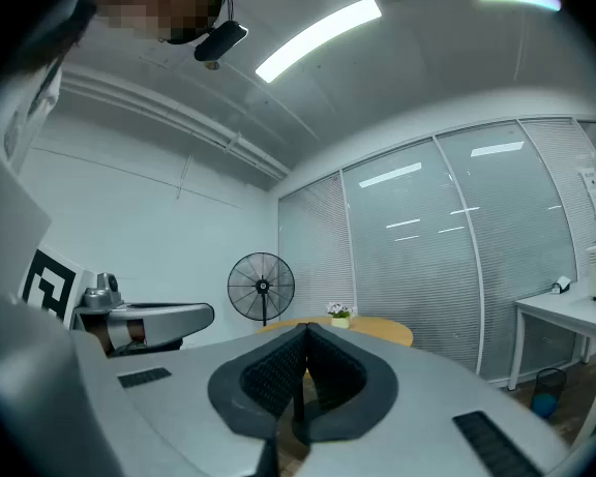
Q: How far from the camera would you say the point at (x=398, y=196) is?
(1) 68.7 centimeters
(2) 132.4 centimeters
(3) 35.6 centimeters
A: (2) 132.4 centimeters
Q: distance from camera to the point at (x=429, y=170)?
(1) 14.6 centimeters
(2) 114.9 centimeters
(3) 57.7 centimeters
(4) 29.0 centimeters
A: (2) 114.9 centimeters
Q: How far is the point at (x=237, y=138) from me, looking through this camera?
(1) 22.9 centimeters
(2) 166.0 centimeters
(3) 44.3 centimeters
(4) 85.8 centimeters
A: (2) 166.0 centimeters
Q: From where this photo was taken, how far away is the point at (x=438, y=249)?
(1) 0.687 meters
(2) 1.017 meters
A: (2) 1.017 meters
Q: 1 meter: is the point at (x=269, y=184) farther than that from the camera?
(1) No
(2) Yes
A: (2) Yes
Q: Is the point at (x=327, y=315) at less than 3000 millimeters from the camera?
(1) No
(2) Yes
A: (2) Yes
